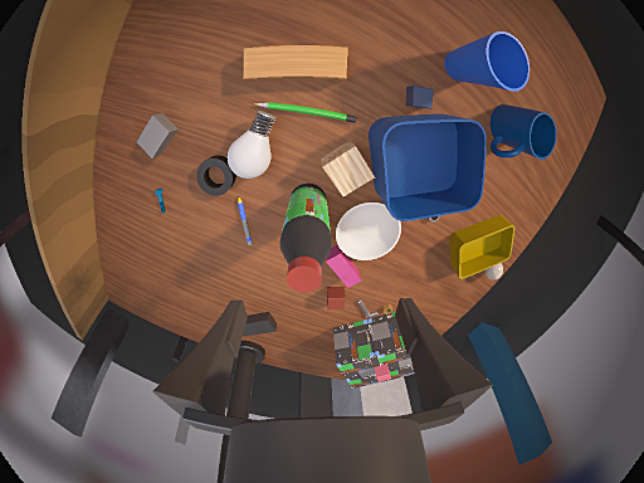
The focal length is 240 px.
<question>Looking at this photo, is the bottle located at 306,237 or the bin located at 428,164 farther from where the picture was taken? Tell me briefly.</question>
<answer>The bin, it's more distant.</answer>
<question>Looking at this photo, is the cube located at 346,169 or the surface at 362,395 farther from where the picture was taken? Tell me briefly.</question>
<answer>The surface at 362,395, it's more distant.</answer>
<question>Looking at this photo, is the pen located at 308,111 or the bowl located at 367,232 farther from where the picture was taken? Tell me briefly.</question>
<answer>The bowl, it's more distant.</answer>
<question>Looking at this photo, is the bulb located at 252,149 or the surface at 152,306 farther from where the picture was taken? Tell me briefly.</question>
<answer>The surface at 152,306, it's more distant.</answer>
<question>Looking at this photo, is the surface at 140,76 or the surface at 386,409 farther from where the picture was taken? Tell me briefly.</question>
<answer>The surface at 386,409, it's more distant.</answer>
<question>Looking at this photo, is the surface at 393,179 or the surface at 245,110 farther from where the picture was taken? Tell me briefly.</question>
<answer>The surface at 393,179, it's more distant.</answer>
